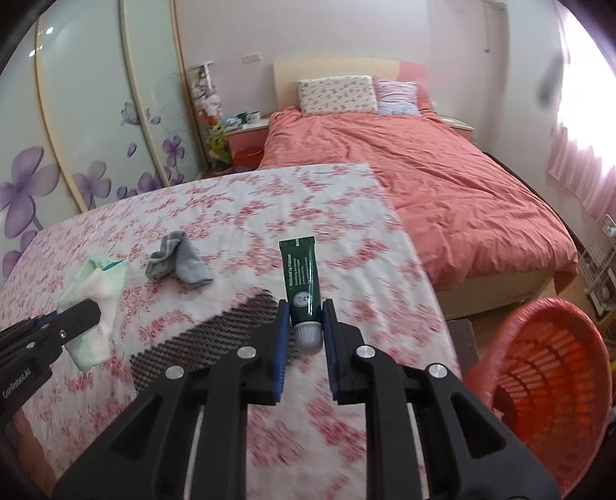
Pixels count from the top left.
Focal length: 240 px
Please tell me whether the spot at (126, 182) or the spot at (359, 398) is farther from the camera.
I think the spot at (126, 182).
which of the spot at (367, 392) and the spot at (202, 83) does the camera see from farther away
The spot at (202, 83), I'd say.
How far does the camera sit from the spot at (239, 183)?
0.391 meters, roughly.
